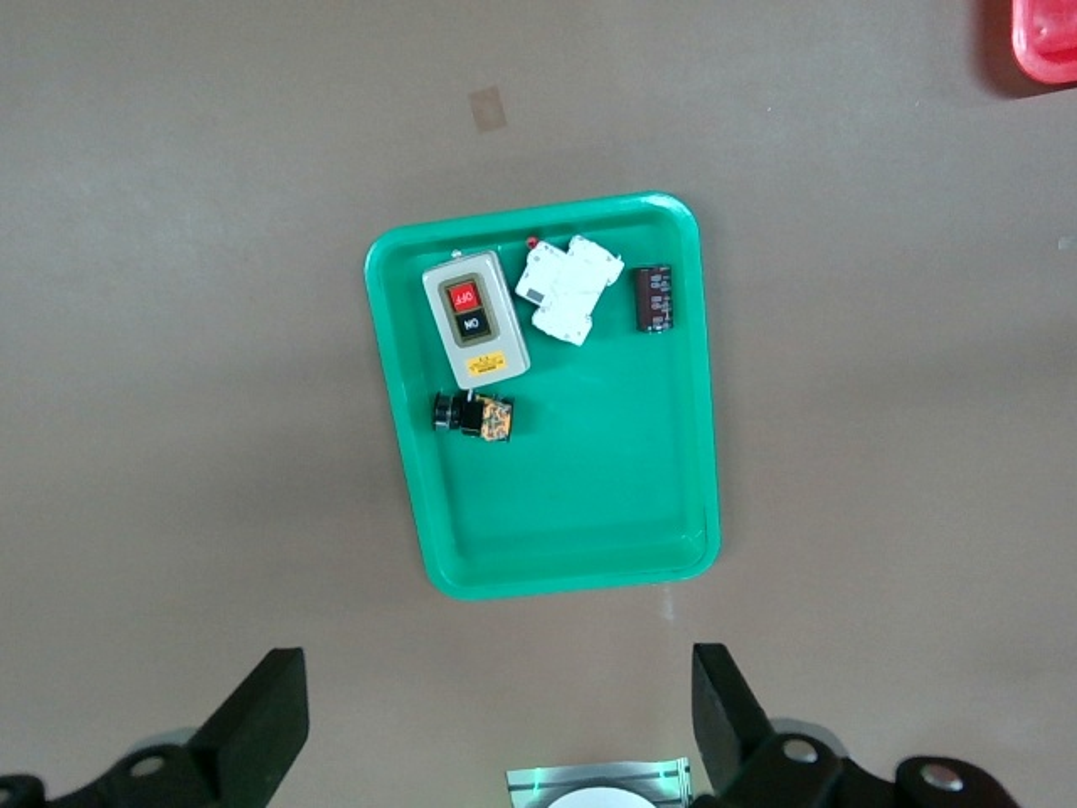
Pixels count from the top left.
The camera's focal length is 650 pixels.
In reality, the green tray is 26.4cm wide.
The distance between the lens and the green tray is 59.4cm.
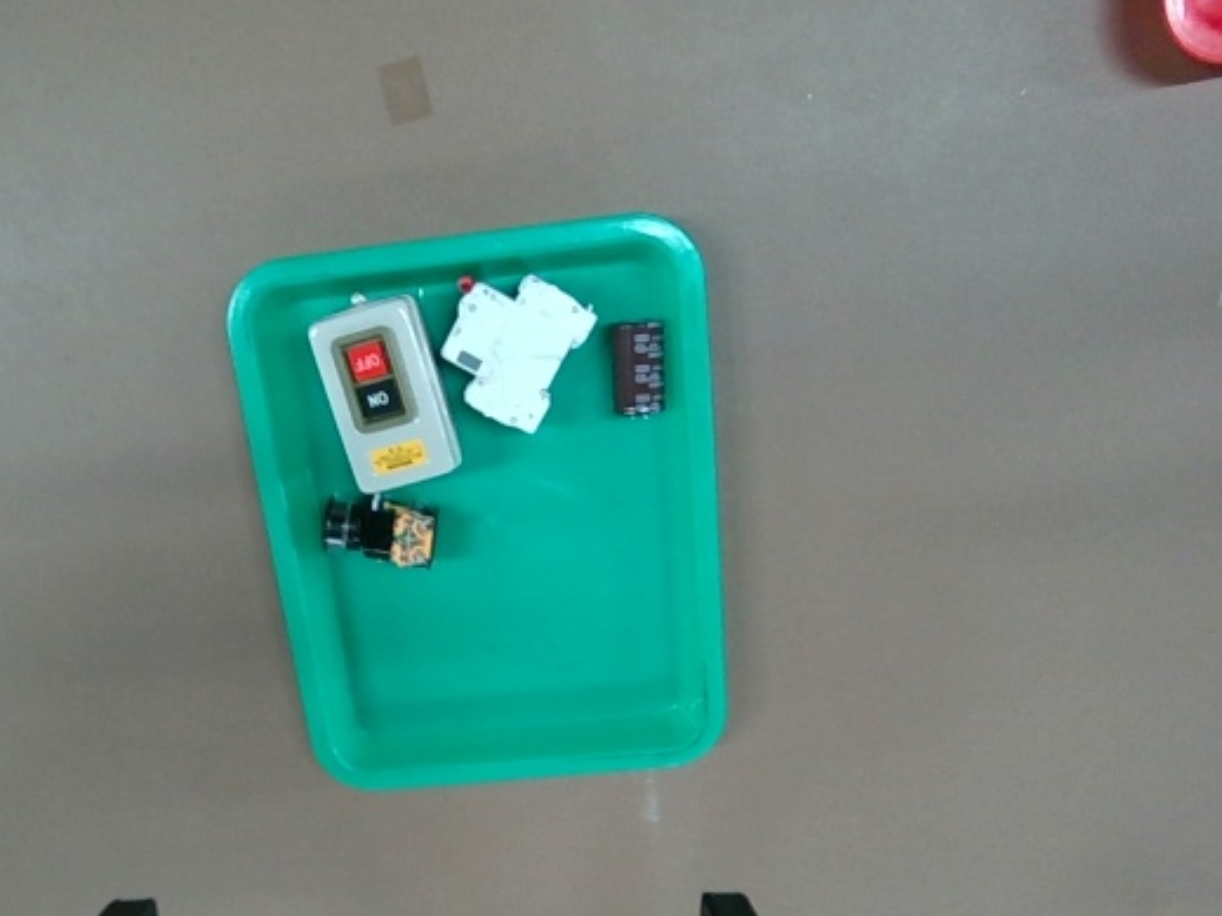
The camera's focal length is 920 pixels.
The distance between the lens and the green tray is 59.0cm.
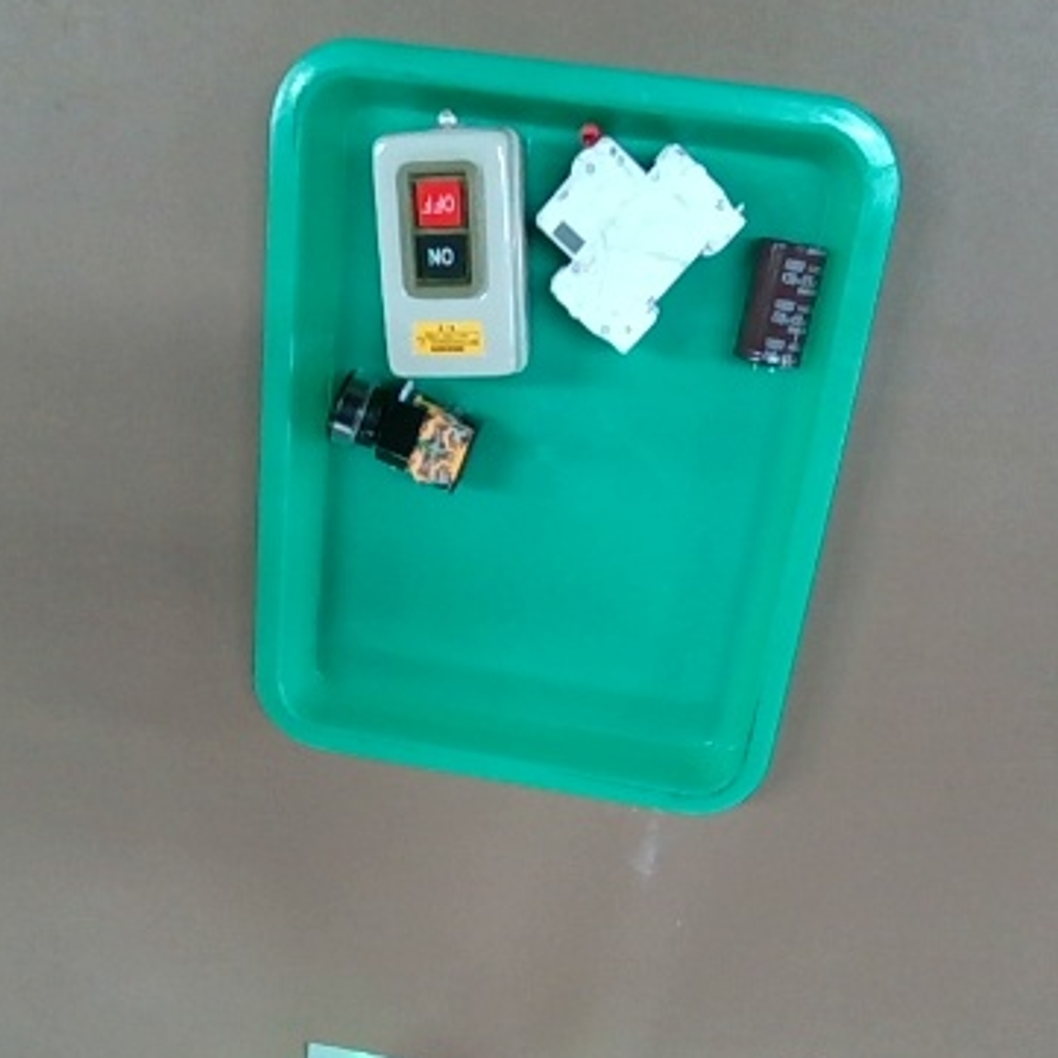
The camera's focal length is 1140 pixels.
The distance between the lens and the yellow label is 48.8cm.
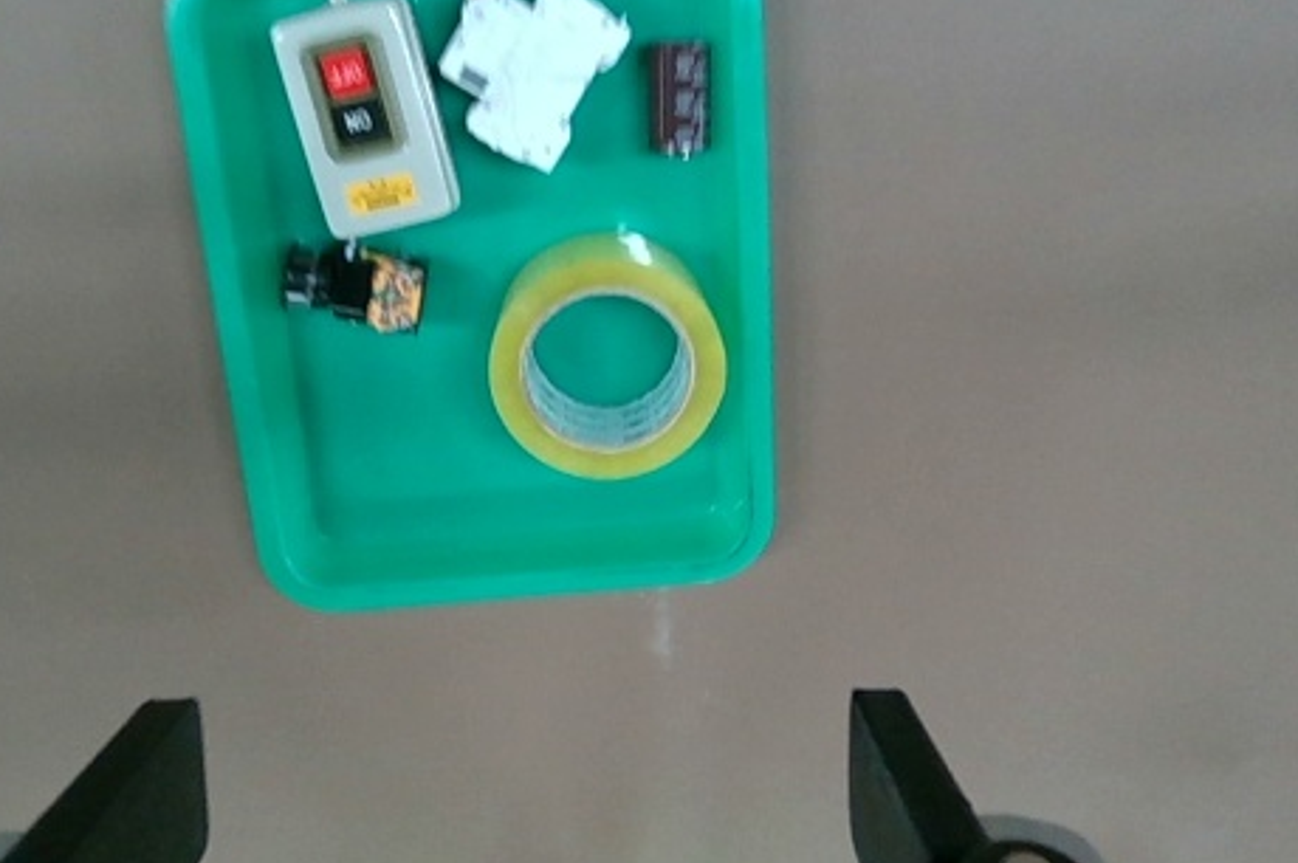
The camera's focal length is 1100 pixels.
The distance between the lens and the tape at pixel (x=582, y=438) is 53.8cm.
